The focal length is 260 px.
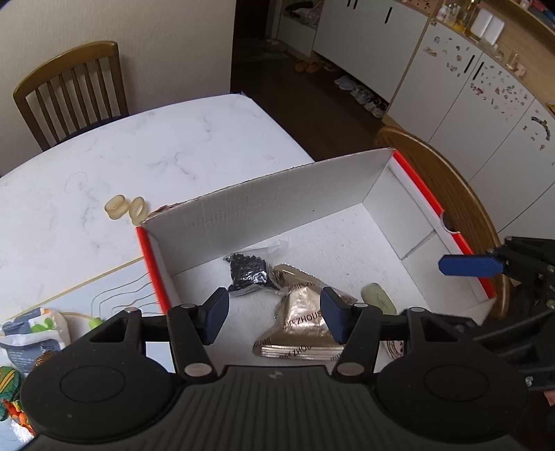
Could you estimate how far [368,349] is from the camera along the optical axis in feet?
0.224

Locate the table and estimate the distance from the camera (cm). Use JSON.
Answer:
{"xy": [139, 156], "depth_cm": 35.1}

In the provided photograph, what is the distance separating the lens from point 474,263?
0.533 ft

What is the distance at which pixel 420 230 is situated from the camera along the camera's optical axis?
0.896ft

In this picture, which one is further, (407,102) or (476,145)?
(407,102)

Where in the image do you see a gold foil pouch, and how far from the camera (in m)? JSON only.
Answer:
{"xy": [302, 319], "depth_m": 0.230}

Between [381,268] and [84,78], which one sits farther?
[84,78]

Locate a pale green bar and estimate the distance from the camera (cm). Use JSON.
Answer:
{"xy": [378, 296], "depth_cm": 27.3}

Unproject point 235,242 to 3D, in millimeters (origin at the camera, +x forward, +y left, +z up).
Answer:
(279, 43, -12)

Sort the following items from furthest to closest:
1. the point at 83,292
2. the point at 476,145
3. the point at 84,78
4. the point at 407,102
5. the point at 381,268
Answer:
the point at 407,102, the point at 476,145, the point at 84,78, the point at 381,268, the point at 83,292

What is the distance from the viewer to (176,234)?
0.213m

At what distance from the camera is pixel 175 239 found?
0.217 m

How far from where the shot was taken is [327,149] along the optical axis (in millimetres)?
1554

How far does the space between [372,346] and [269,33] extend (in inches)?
124.66

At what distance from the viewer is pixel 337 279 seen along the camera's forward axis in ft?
0.975

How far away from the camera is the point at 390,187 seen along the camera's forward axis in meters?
0.299

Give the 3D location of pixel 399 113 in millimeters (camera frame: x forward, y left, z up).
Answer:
(1640, -927, 877)

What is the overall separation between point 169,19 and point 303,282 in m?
1.107

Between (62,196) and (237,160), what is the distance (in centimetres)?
28.4

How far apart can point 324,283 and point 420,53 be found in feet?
5.953
